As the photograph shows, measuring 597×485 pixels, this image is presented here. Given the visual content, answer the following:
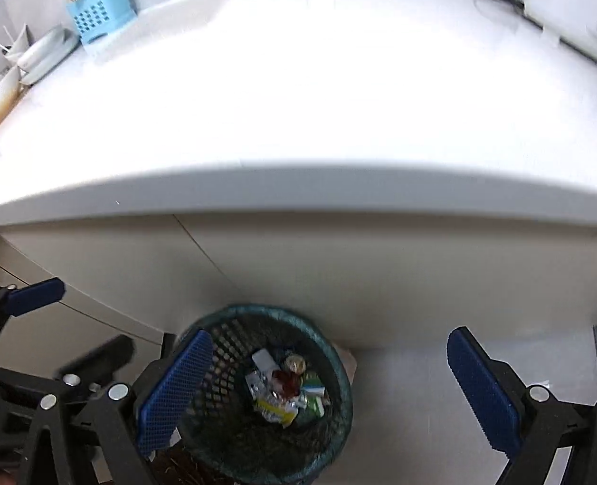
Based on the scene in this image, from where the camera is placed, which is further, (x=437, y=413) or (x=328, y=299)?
(x=437, y=413)

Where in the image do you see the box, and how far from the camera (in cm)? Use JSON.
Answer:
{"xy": [313, 395], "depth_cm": 55.4}

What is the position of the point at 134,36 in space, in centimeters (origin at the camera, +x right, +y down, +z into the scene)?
(-26.7, -31.7, 31.6)

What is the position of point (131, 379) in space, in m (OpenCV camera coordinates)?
(-0.484, 0.376, 0.666)

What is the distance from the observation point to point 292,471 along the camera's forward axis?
0.32 meters

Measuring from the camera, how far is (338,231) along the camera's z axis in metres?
0.22

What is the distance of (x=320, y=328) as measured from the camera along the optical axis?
529 mm

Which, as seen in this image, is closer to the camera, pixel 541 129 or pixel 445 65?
pixel 541 129

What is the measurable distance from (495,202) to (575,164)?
73mm

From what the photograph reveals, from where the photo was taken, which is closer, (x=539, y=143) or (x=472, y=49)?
(x=539, y=143)

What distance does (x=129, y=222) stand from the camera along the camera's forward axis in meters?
0.24

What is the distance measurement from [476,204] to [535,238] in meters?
0.12

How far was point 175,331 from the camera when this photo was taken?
0.81m

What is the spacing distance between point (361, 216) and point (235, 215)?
3.61 inches

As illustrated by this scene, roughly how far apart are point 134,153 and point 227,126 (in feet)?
0.20

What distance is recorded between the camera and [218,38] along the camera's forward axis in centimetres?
23.0

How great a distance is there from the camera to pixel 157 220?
0.23m

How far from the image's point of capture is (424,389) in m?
0.78
